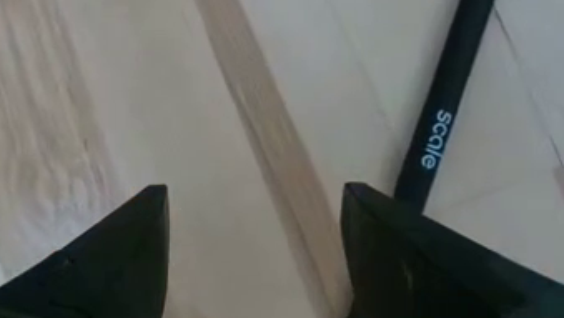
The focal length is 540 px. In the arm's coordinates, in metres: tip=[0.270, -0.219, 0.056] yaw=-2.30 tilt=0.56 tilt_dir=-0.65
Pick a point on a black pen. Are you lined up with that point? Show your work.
Black pen: pixel (435, 125)
Going straight down, the gripper lands at: (254, 216)
Gap right in the image ≈ 0.055 m
Gap up in the image ≈ 0.026 m
Image right, in the arm's axes = (cos(yaw), sin(yaw)) = (cos(-2.30), sin(-2.30)) = (-0.666, -0.746)
Image up, in the arm's axes = (-sin(yaw), cos(yaw)) = (0.746, -0.666)
Move = gap right · image right + gap up · image up = 0.055 · (-0.666, -0.746) + 0.026 · (0.746, -0.666) = (-0.017, -0.058) m
New position = tip + move = (0.270, -0.219) + (-0.017, -0.058) = (0.253, -0.277) m
Distance to move = √((-0.017)² + (-0.058)²) = 0.060 m
Lined up (within 0.02 m)? 0.060 ≥ 0.02, so no
